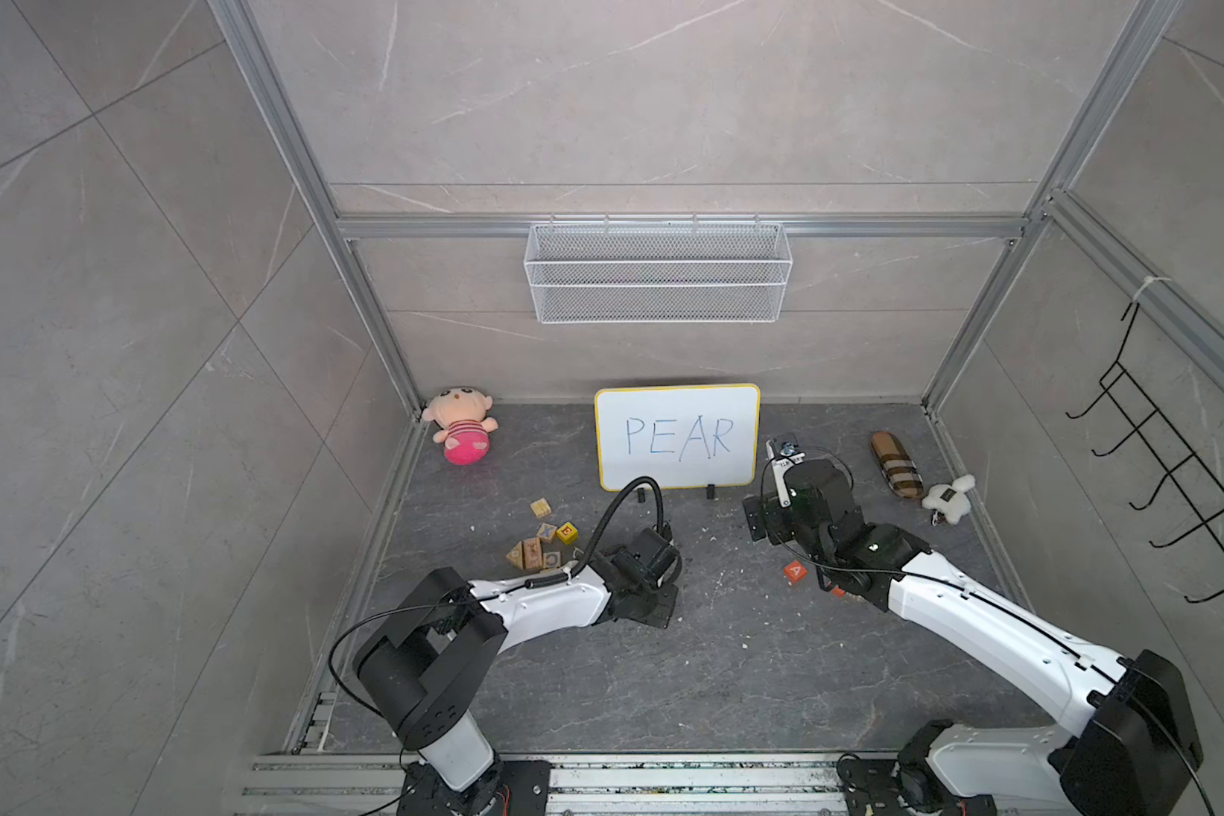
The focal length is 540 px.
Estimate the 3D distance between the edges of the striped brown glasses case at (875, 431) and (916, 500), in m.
0.167
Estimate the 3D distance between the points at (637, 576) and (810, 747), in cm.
37.7
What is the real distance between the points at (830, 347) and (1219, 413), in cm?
61.1
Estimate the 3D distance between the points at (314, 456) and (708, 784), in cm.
80.9
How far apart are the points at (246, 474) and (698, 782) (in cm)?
76.7
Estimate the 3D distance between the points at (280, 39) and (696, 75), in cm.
57.3
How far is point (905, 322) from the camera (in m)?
1.114
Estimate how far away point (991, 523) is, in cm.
109.1
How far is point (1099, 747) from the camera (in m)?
0.406
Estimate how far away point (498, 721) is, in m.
0.818
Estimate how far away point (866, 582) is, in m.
0.566
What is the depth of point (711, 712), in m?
0.823
